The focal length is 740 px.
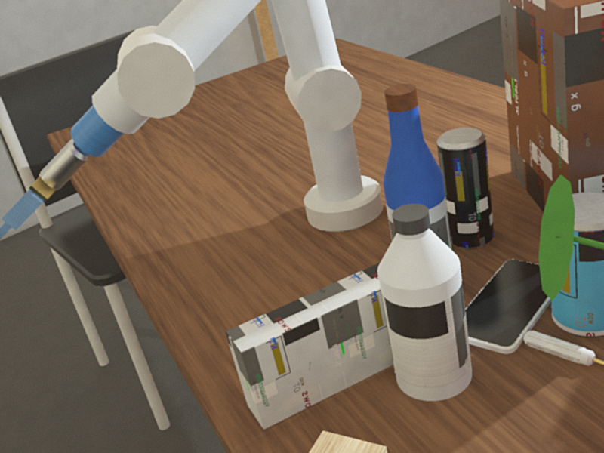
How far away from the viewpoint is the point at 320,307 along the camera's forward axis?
65.5cm

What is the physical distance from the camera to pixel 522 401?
24.84 inches

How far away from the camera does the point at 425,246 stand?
0.598 m

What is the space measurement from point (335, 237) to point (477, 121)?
14.89 inches

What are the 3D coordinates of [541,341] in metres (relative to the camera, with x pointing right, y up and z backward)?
(0.220, -0.105, -0.674)

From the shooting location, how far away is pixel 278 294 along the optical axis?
85.1 centimetres

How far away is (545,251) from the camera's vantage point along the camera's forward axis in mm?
510

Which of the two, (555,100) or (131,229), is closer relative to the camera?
(555,100)

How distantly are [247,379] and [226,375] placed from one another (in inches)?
4.15

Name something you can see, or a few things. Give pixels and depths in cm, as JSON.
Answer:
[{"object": "can", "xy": [466, 186], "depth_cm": 81.0}, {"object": "screwdriver", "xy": [561, 348], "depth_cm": 66.1}, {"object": "phone", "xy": [506, 307], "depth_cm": 73.3}, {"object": "box", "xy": [312, 347], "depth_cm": 65.3}]

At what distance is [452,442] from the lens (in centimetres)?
60.6

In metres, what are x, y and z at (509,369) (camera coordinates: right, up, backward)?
(0.188, -0.130, -0.668)

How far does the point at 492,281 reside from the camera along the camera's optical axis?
77.6 cm

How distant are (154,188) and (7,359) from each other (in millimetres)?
1309

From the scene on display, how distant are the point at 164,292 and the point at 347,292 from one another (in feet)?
1.048

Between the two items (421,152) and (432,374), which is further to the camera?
(421,152)

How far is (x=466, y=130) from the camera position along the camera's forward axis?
0.819m

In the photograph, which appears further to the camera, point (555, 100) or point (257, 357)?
point (555, 100)
